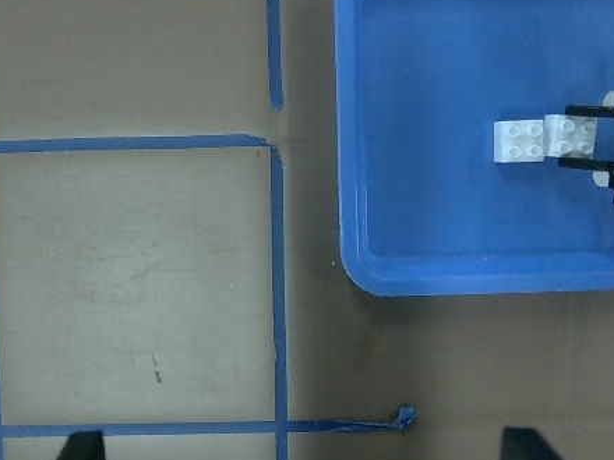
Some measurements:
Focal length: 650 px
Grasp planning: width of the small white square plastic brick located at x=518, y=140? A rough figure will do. 37 millimetres
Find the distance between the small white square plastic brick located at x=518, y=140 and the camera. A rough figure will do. 497 millimetres
